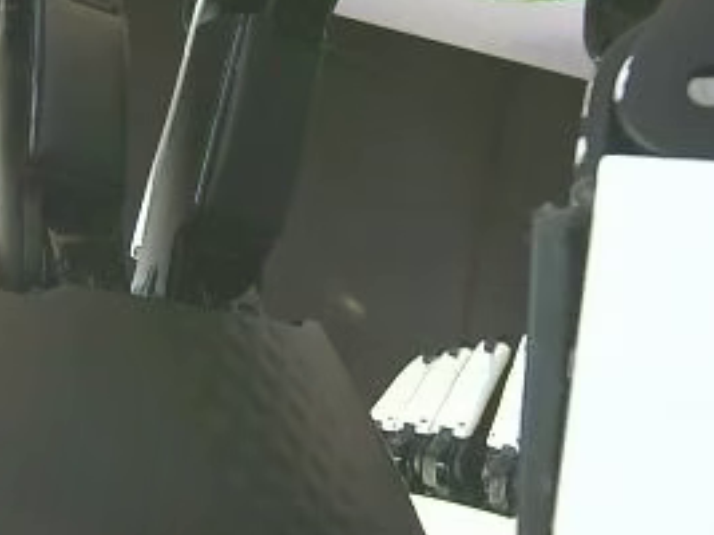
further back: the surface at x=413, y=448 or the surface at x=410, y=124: The surface at x=410, y=124
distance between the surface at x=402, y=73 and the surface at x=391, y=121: 4.3 centimetres
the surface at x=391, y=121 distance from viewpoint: 81.1 centimetres
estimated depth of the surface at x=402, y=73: 80.0 centimetres
